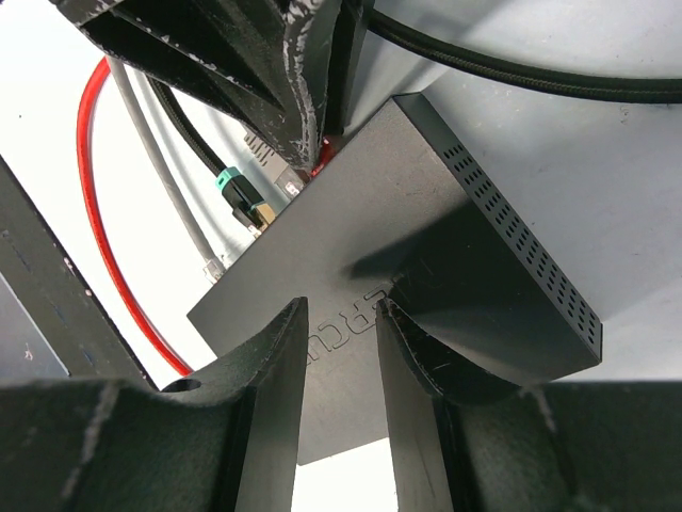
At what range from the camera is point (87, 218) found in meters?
0.285

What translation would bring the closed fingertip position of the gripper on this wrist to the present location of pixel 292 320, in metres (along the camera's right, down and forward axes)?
(-0.014, 0.000, -0.032)

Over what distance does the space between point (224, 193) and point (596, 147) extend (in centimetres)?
14.3

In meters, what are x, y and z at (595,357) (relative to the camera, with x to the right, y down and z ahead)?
(0.073, 0.029, 0.120)

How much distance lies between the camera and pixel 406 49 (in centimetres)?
13.3

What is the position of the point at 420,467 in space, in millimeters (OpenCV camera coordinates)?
(12, 34, 67)

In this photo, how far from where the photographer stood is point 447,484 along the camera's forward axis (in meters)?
0.059

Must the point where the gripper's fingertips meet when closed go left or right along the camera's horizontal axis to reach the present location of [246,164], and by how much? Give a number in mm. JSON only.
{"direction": "left", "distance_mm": 45}

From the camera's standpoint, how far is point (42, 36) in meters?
0.237

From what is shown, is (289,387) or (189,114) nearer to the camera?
(289,387)

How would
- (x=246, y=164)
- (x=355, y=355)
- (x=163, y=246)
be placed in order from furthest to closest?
(x=163, y=246), (x=246, y=164), (x=355, y=355)

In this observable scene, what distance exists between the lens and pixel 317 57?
0.092m

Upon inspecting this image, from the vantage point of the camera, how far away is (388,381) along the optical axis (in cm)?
11.4

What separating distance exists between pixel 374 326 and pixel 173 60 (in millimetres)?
110

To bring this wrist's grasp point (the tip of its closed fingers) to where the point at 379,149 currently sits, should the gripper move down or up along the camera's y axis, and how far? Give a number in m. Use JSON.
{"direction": "up", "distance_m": 0.051}

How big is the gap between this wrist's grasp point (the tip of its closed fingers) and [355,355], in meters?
0.031

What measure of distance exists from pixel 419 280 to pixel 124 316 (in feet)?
0.843

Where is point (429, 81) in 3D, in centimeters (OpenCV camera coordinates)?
(2.8, -6.0, 14.0)

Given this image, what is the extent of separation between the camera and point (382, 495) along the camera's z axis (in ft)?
0.762

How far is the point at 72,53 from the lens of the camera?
0.230 metres

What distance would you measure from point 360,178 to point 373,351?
68 millimetres

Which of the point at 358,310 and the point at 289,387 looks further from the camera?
the point at 358,310

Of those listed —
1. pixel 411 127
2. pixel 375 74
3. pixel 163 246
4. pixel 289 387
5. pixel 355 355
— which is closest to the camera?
pixel 289 387

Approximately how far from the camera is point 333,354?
0.176 meters

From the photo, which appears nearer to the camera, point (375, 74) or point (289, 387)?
point (289, 387)

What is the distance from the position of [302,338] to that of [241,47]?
8.1cm

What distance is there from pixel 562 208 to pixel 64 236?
0.334m
